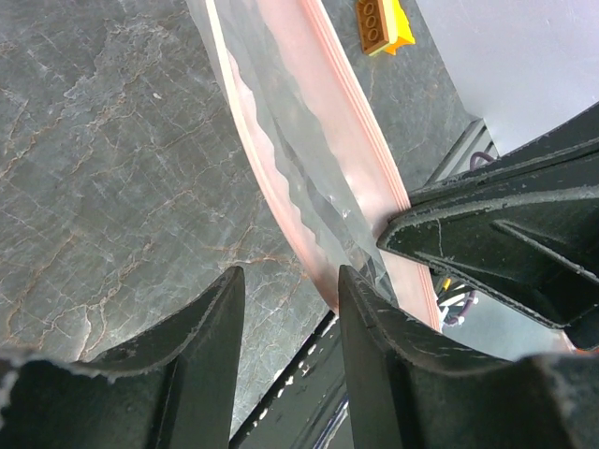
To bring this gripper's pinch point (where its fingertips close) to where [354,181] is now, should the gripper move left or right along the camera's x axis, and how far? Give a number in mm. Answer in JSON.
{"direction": "right", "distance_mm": 19}

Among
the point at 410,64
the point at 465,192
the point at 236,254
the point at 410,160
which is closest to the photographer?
the point at 465,192

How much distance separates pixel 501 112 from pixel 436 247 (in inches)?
24.11

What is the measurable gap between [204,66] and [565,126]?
0.864ft

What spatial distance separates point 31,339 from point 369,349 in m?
0.206

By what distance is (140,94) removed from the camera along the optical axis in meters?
0.278

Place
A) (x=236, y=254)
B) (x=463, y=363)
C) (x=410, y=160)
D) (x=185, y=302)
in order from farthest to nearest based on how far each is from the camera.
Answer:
1. (x=410, y=160)
2. (x=236, y=254)
3. (x=185, y=302)
4. (x=463, y=363)

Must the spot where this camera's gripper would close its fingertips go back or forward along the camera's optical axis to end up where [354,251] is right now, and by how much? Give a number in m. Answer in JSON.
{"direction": "back", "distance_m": 0.022}

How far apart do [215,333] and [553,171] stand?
10.8cm

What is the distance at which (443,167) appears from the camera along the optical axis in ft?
1.816

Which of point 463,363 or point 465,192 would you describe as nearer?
point 463,363

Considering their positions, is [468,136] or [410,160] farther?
[468,136]

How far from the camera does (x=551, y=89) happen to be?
0.587 meters

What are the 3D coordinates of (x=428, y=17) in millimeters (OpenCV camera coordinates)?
(195, -315, 614)

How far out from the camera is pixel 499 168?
0.423 feet

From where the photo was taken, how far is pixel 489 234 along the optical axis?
13.2 cm

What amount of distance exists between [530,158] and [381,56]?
41.2 cm

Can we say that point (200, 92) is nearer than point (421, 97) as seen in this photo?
Yes

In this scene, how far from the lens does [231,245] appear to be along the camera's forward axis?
0.307 metres

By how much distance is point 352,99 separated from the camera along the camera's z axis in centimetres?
10.0

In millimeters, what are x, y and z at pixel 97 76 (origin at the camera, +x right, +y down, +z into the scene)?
(-131, -97, 260)

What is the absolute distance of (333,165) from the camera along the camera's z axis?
0.109 meters

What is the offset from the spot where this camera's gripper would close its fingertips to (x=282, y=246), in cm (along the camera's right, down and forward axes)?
(-1.1, -0.1, 19.0)

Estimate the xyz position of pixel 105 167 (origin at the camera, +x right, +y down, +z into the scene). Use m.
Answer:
(-0.123, -0.036, 0.254)

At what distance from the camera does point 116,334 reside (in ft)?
0.794

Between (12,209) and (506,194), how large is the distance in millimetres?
239

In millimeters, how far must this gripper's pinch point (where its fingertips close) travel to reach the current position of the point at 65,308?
153
